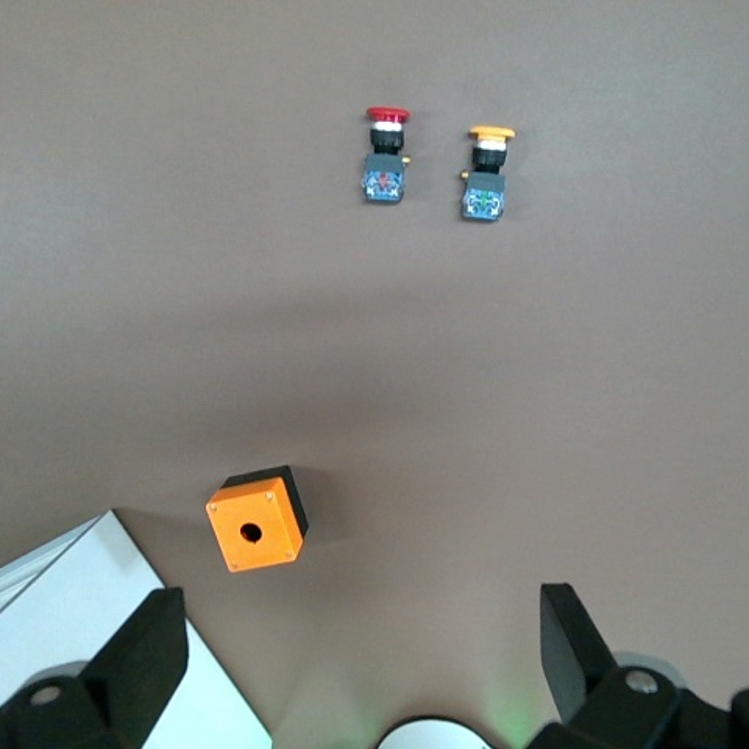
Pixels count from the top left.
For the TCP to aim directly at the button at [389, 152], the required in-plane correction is 0.2 cm right and 21.2 cm up.
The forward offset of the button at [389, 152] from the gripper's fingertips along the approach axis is 38.9 cm.
